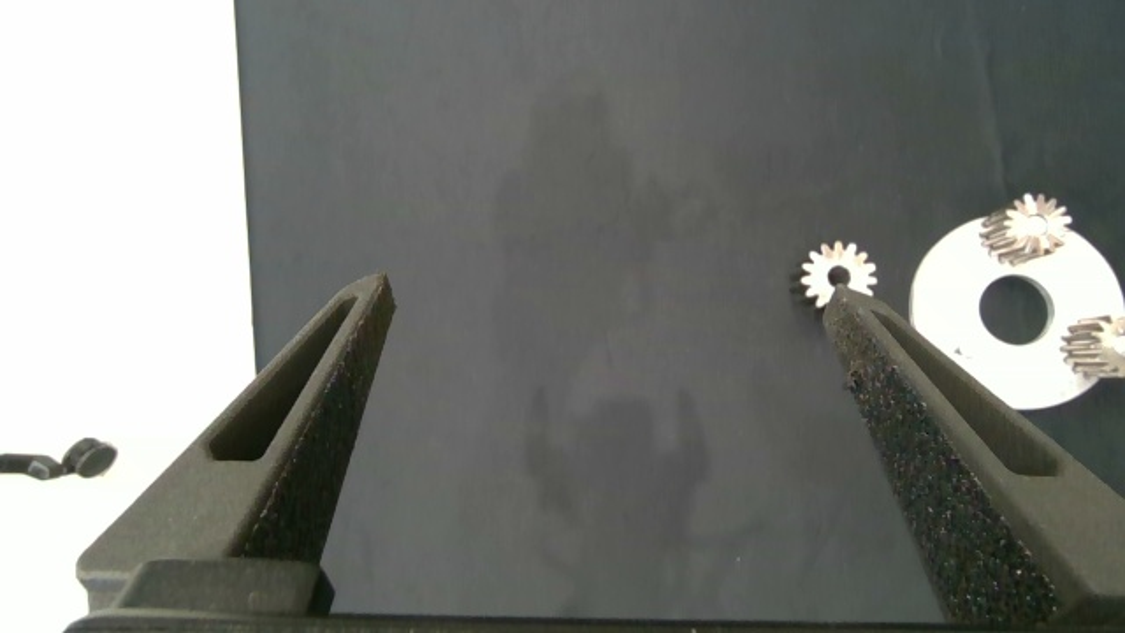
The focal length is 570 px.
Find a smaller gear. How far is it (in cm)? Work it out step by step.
Pixel: (834, 266)
Endpoints: (802, 281), (870, 263)
Span in pixels = sqrt((870 - 802)^2 + (281 - 263)^2) = 70 px
Physical span ≈ 4.7 cm
Distance = focal length * physical span / span in pixels = 570 * 4.7 / 70 = 38.3 cm
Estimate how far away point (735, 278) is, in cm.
43.2
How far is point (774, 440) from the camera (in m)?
0.418
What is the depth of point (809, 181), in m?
0.434
